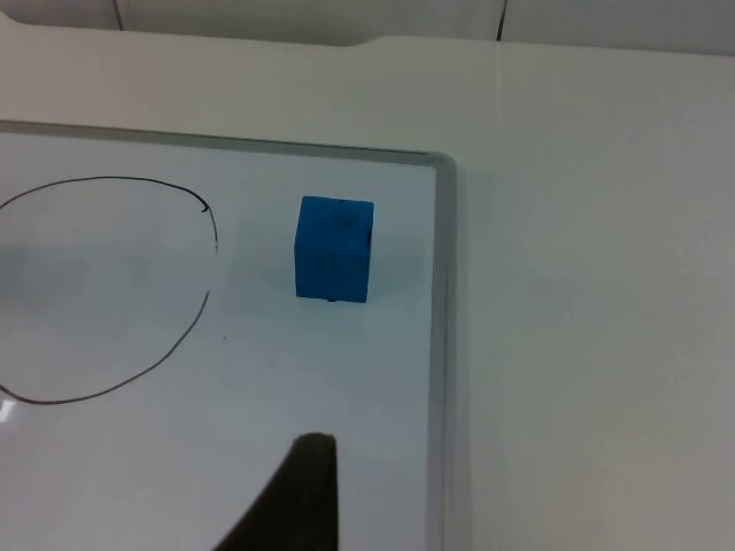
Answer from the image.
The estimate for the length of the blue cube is 68 mm.
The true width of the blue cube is 49 mm.
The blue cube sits 442 mm from the camera.
